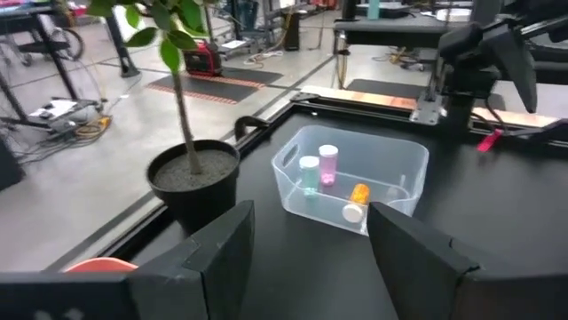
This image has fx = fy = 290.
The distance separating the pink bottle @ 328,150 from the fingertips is 33.9 cm.
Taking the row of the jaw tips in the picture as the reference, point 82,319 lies below it.
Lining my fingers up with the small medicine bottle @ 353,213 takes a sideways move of 7.5 cm right.
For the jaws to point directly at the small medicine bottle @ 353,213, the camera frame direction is down.
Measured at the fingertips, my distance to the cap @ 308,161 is 31.4 cm.
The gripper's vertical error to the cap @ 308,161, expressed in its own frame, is 8.7 cm down.
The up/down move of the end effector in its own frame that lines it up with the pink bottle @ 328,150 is 7.8 cm down.
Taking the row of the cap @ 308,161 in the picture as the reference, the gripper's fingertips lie below it.
